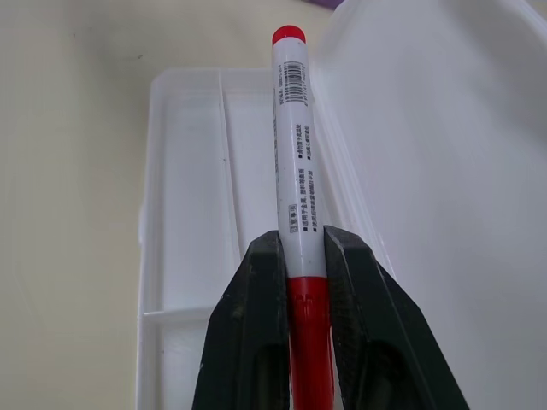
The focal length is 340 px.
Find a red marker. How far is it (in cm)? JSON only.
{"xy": [297, 170], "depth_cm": 10.1}
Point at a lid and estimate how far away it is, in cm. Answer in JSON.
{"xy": [430, 100], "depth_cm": 12.4}
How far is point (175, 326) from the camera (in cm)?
13.2
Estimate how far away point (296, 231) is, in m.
0.09
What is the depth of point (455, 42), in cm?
11.5
